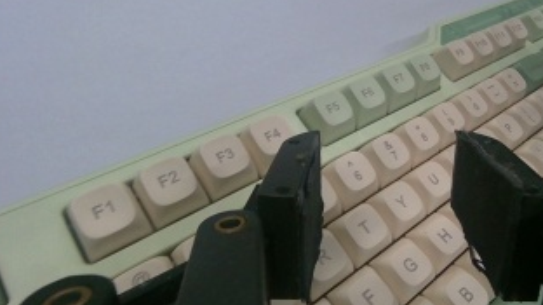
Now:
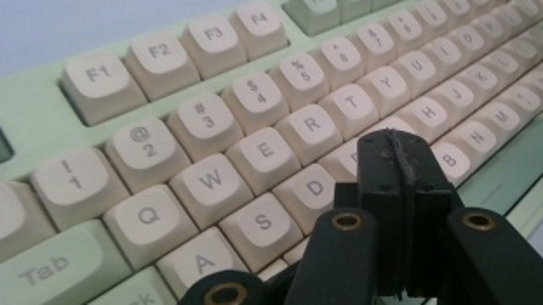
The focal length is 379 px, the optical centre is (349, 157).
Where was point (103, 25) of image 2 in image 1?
[117, 119]
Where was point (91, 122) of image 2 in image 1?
[92, 259]
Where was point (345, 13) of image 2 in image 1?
[361, 119]
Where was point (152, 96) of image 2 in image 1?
[158, 225]
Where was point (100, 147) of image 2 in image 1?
hidden
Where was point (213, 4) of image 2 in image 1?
[228, 93]
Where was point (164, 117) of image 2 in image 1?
[169, 250]
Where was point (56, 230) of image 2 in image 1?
out of view
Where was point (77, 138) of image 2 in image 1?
hidden
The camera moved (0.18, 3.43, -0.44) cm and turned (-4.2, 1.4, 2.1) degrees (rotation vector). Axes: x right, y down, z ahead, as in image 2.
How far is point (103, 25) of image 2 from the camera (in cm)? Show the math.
Same point in image 1: (117, 119)
Lens distortion: small
Without the rotation = (117, 119) rotated by (4.2, -1.4, -2.1) degrees = (100, 99)
Shift in y = 99 - 25 = 74 px
Pixels from centre = 99 - 157 = -58 px
Depth = (focal length * move down - pixels from centre * move ahead) / shift = (379 * 3.43 - (-58) * (-0.44)) / 74 = (1299.97 - 25.52) / 74 = 1274.45 / 74 = 17.2 cm
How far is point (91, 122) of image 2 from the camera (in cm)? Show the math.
Same point in image 1: (92, 259)
Lens distortion: small
Without the rotation = (92, 259) rotated by (4.2, -1.4, -2.1) degrees = (86, 241)
Shift in y = 241 - 122 = 119 px
Pixels from centre = 241 - 157 = 84 px
Depth = (focal length * move down - pixels from centre * move ahead) / shift = (379 * 3.43 - 84 * (-0.44)) / 119 = (1299.97 - (-36.96)) / 119 = 1336.93 / 119 = 11.2 cm
